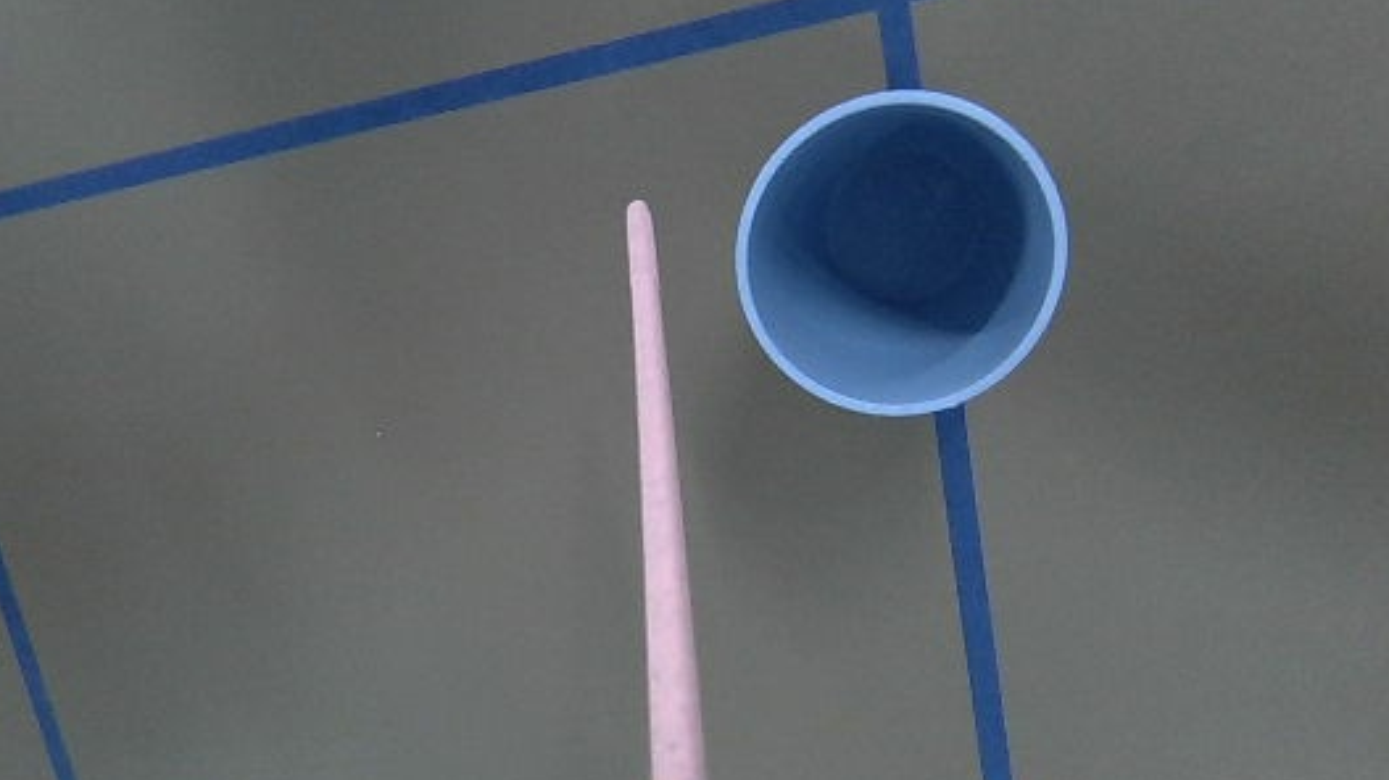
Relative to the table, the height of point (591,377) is 0.0 centimetres.
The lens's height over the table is 41.4 centimetres.
